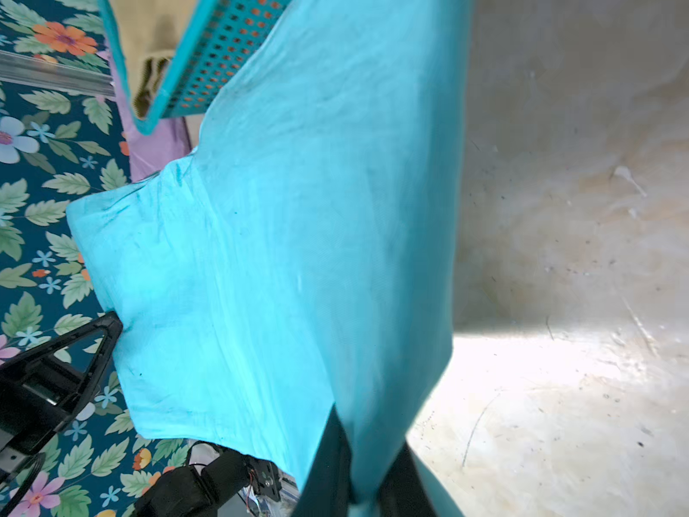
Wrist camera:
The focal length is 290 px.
The scene depth at the spot at 484,287 is 0.212 m.
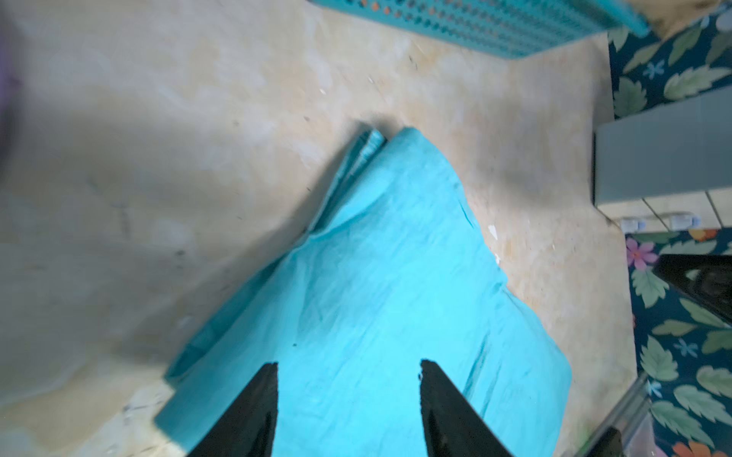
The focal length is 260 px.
The scene depth at the basket @ 495,23 is 0.217 m.
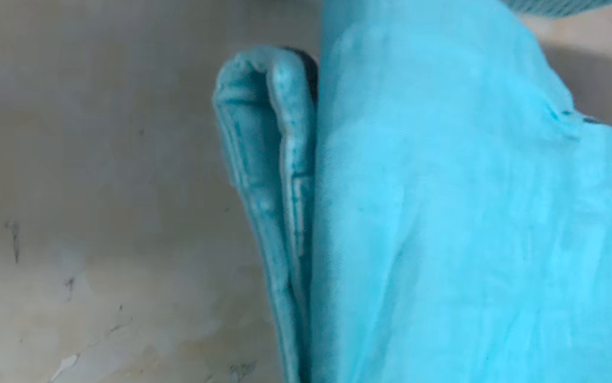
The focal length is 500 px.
The scene depth at the spot at 559,167 is 0.173 m.
